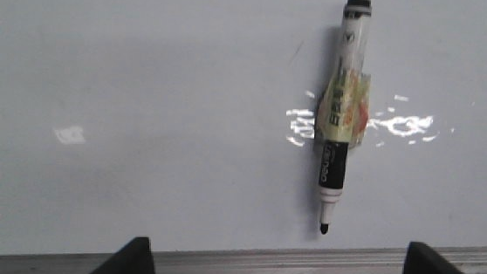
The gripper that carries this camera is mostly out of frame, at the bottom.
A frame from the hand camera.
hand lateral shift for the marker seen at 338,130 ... right: 0.03m
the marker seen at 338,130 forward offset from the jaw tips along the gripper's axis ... 0.13m
